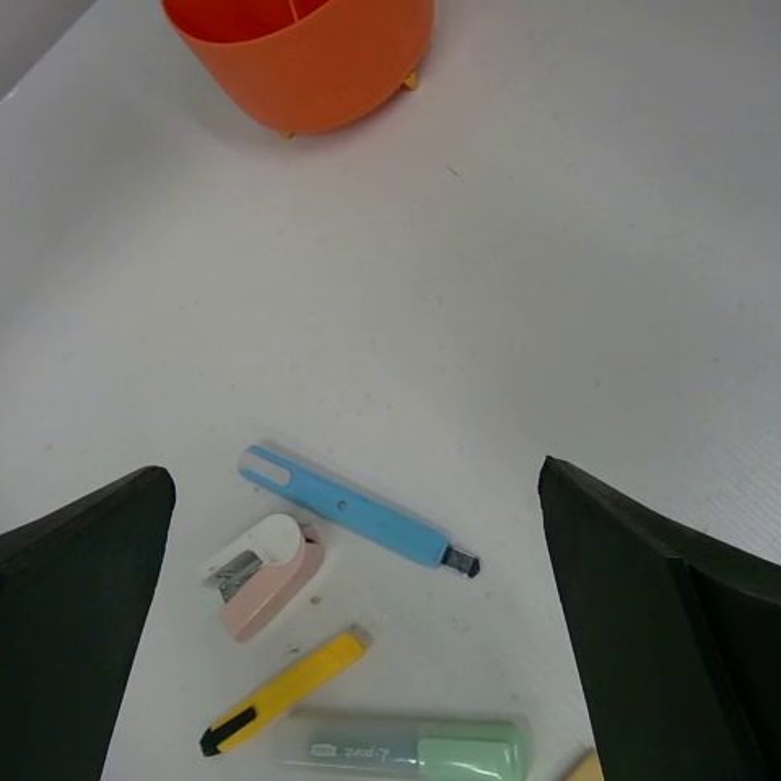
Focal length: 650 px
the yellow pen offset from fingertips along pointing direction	0.9 cm.
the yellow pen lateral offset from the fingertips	4.1 cm left.
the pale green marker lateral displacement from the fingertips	0.1 cm right.
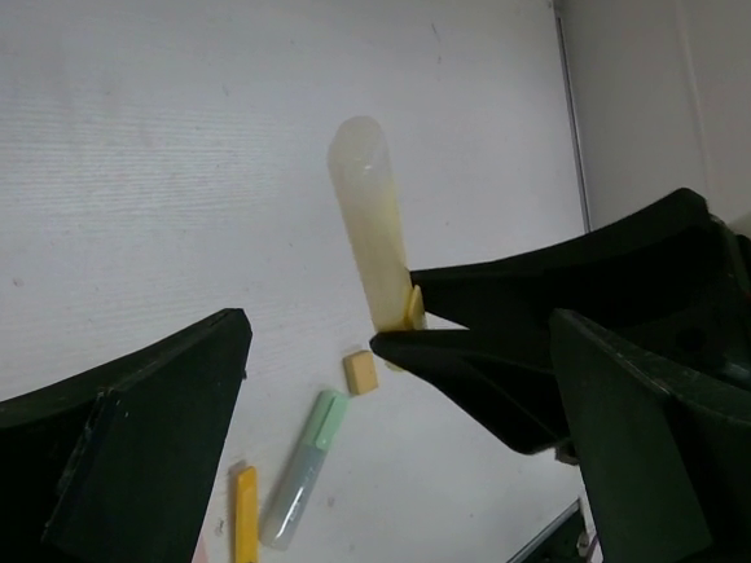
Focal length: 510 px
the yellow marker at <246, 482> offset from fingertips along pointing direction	2.1 cm.
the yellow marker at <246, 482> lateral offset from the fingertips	11.3 cm left.
